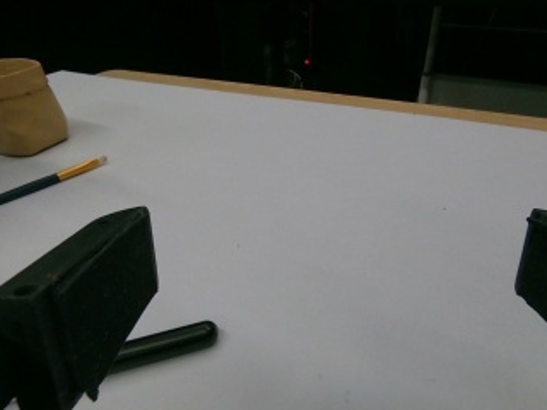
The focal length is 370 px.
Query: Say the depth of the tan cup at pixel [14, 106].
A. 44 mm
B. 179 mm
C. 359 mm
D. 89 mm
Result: C
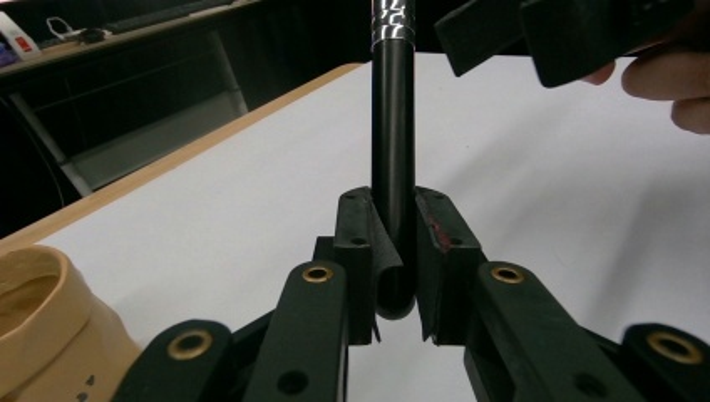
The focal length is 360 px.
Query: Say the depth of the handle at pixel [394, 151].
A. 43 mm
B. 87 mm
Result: B
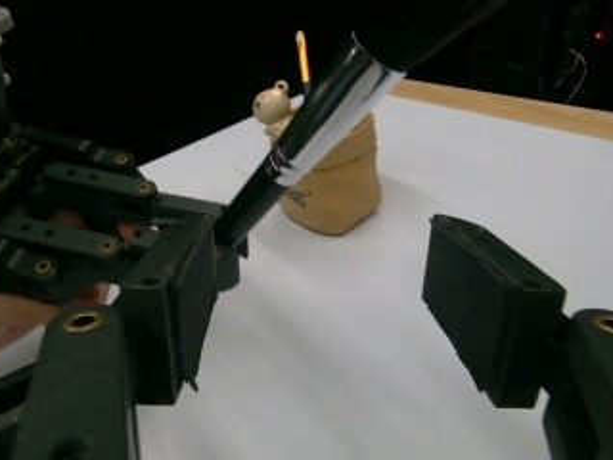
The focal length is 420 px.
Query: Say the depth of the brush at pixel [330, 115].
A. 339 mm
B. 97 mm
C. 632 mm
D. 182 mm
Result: B
